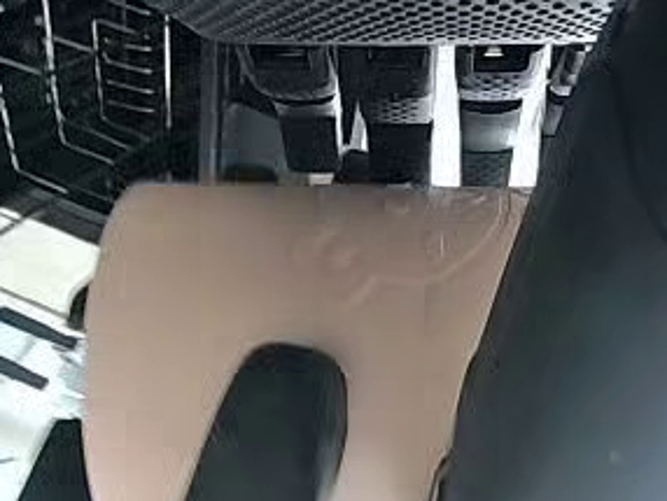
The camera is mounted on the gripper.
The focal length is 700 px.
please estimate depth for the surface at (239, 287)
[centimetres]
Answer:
13.8 cm
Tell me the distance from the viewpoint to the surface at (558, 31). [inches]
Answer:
3.8 in
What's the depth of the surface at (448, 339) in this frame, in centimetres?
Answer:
12.9 cm
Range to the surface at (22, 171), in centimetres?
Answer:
59.4 cm
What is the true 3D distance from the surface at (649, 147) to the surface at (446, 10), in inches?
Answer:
1.3 in
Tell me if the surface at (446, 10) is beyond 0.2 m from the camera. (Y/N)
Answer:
N
